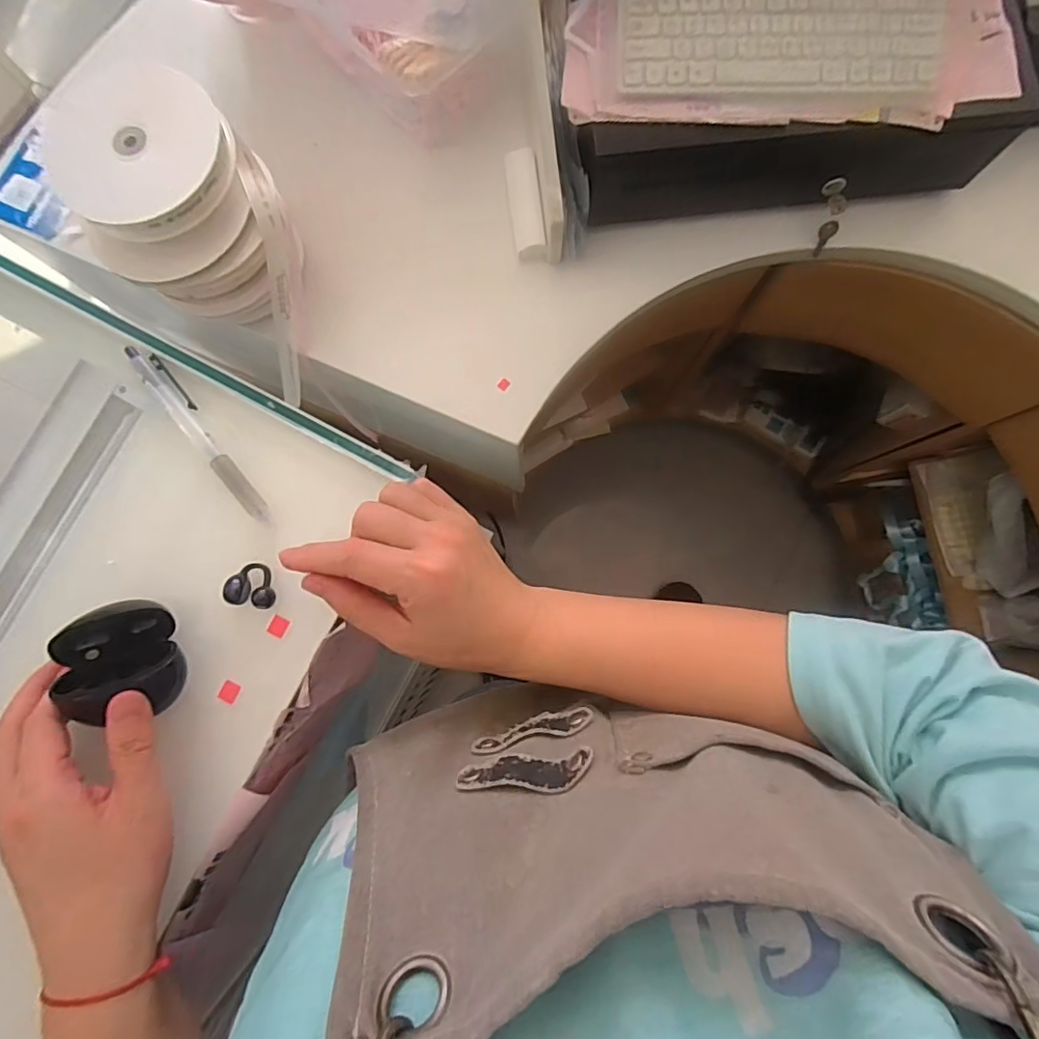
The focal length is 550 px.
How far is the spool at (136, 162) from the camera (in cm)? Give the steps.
Edges: (41, 154), (233, 154)
Real size parallel to the image plane ~ 15.4 cm
Size in the image = 233 - 41 = 192 px
Depth = focal length * real size / size in the image = 550 * 15.4 / 192 = 44.1 cm
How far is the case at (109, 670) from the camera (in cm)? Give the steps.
Edges: (50, 657), (185, 657)
Real size parallel to the image plane ~ 7.3 cm
Size in the image = 185 - 50 = 135 px
Depth = focal length * real size / size in the image = 550 * 7.3 / 135 = 29.7 cm
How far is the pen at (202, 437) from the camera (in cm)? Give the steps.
Edges: (133, 346), (267, 522)
Real size parallel to the image plane ~ 13.2 cm
Size in the image = sqrt((267 - 133)**2 + (522 - 346)**2) = 221 px
Depth = focal length * real size / size in the image = 550 * 13.2 / 221 = 32.9 cm
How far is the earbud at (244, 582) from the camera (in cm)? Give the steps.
Edges: (221, 592), (275, 592)
Real size parallel to the image plane ~ 3.1 cm
Size in the image = 275 - 221 = 54 px
Depth = focal length * real size / size in the image = 550 * 3.1 / 54 = 31.6 cm
